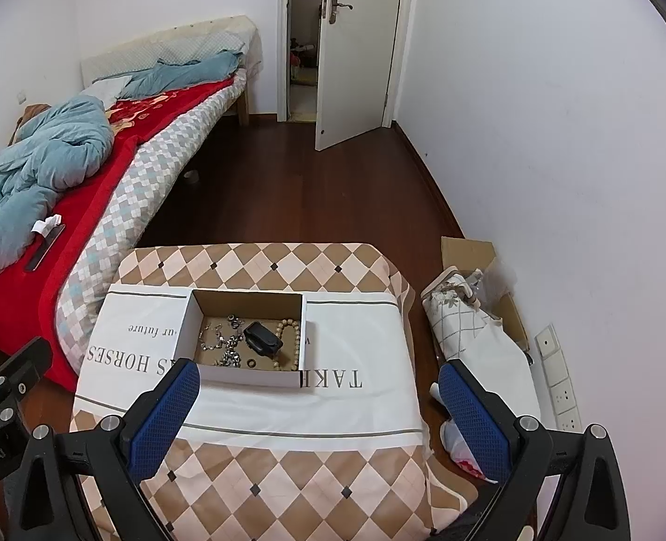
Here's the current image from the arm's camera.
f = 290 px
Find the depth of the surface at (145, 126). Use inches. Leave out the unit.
36.8

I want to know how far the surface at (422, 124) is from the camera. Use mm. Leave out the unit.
1655

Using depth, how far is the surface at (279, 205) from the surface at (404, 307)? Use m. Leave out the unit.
0.957

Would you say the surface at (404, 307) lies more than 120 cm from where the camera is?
no

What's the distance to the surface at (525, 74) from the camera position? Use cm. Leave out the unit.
65.4

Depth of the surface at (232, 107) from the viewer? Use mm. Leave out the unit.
1976

